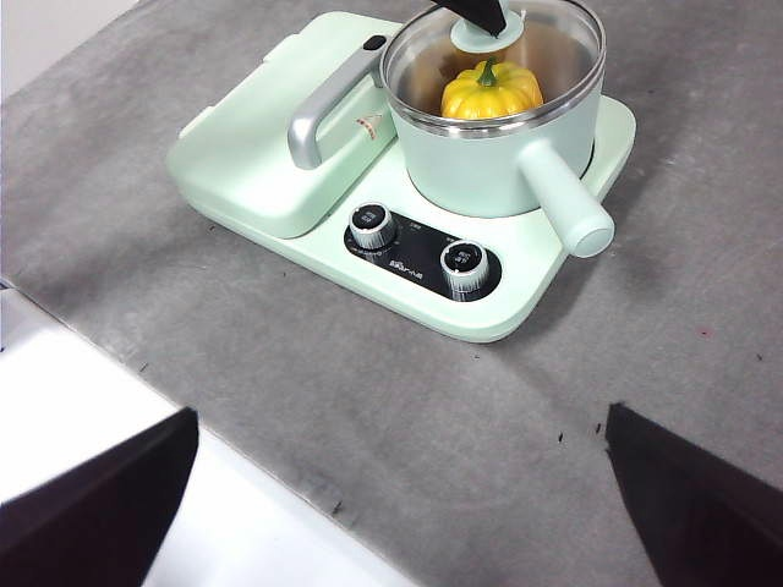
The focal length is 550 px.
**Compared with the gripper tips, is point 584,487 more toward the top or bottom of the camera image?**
Point 584,487 is closer to the bottom edge than the gripper tips.

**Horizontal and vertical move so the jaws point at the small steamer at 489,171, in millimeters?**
Go 62 millimetres right and 11 millimetres up.

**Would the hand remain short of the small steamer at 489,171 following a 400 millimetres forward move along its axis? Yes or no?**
no

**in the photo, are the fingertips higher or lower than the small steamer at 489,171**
The fingertips are lower in the photo.

